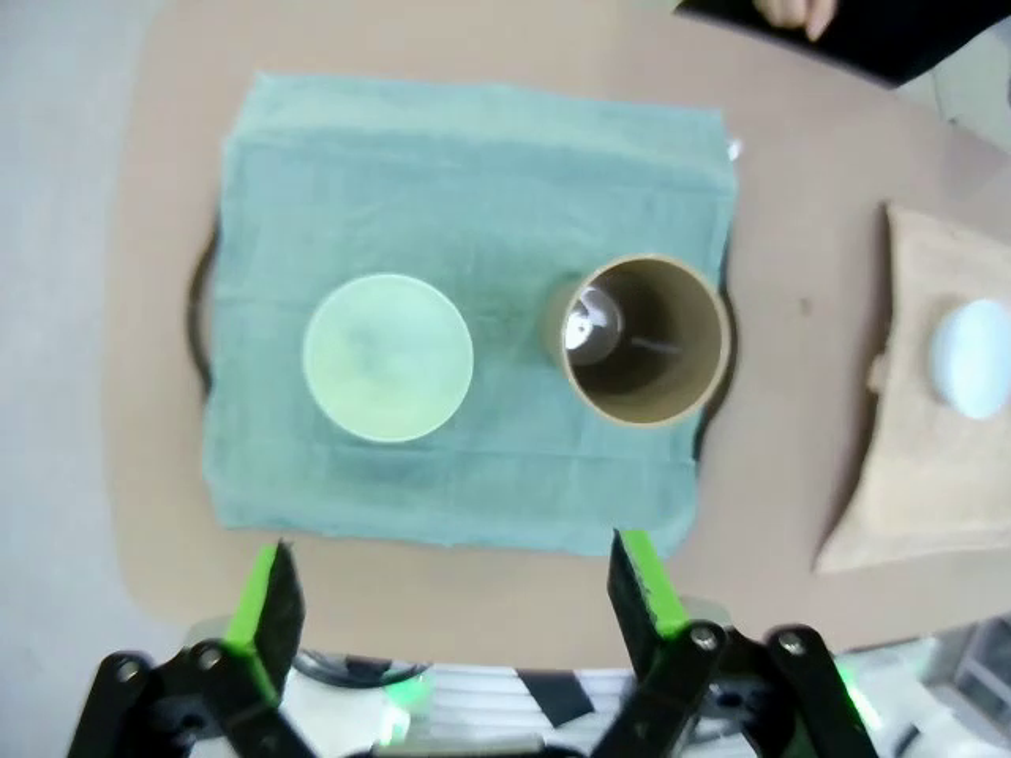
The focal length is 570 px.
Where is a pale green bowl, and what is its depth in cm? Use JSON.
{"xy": [387, 357], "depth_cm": 39.7}
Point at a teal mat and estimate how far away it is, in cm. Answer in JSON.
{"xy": [474, 174], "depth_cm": 40.3}
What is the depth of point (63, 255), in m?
0.932
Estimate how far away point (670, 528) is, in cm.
44.6
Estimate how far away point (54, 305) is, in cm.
95.2
